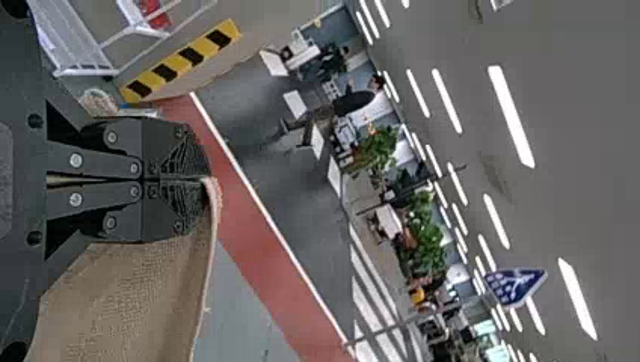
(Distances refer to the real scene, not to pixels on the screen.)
The straight-line distance between the spot at pixel (622, 242) and the spot at pixel (509, 58) is one hundred ninety-three centimetres.
Weighing the spot at pixel (593, 171) against the spot at pixel (264, 162) for camera distance, the nearer is the spot at pixel (593, 171).
In this image, the depth of the spot at pixel (509, 58) is roughly three hundred seventeen centimetres.
From the viewpoint, the spot at pixel (245, 144) is farther than the spot at pixel (603, 27) by approximately one hundred forty-nine centimetres.
The scene depth at the spot at pixel (622, 242) is two hundred eighty centimetres.
The range from the camera to the spot at pixel (266, 116) is four hundred sixty-eight centimetres.
